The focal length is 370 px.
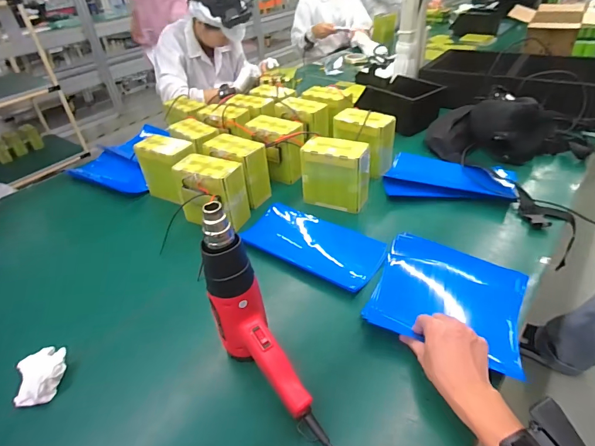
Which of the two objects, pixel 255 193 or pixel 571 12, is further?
pixel 571 12

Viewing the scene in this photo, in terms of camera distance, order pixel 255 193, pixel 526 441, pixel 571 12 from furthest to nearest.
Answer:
pixel 571 12
pixel 255 193
pixel 526 441

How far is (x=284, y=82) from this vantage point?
1400mm

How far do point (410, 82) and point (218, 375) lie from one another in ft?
3.516

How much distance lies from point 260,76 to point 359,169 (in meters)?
0.861

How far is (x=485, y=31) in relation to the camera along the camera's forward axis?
206.7cm

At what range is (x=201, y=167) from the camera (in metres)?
0.772

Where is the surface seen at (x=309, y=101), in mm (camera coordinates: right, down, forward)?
(33, -347, 1049)

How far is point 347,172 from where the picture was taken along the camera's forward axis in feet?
2.552

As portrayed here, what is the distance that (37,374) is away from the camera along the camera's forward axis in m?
0.540

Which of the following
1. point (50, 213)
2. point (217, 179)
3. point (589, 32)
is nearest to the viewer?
point (217, 179)

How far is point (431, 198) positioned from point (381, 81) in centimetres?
66.6

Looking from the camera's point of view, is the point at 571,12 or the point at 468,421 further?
the point at 571,12

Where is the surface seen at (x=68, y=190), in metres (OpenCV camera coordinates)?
(-0.638, -0.090, 1.018)

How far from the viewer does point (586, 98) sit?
1.012m

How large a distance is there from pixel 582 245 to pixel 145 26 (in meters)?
2.405

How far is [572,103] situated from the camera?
103.1 centimetres

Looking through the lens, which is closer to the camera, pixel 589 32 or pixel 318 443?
pixel 318 443

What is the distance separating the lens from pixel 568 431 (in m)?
0.389

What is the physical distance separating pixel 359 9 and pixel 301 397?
2.141 metres

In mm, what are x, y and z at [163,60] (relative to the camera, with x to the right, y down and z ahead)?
(-498, -604, 1353)

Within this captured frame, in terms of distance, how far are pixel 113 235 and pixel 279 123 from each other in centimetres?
54.0

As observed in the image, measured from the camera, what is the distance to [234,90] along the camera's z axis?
141.0cm
